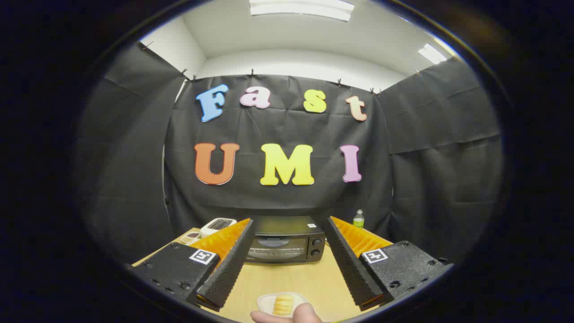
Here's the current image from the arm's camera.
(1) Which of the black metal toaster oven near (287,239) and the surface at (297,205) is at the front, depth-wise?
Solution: The black metal toaster oven near (287,239)
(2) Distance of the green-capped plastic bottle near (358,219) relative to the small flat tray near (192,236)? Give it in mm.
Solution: 912 millimetres
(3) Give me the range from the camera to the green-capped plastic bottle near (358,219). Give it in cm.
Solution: 65.3 centimetres
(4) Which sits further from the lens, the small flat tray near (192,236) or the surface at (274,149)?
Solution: The surface at (274,149)
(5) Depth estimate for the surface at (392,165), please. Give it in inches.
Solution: 41.5 inches
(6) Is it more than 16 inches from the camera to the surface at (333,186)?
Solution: Yep
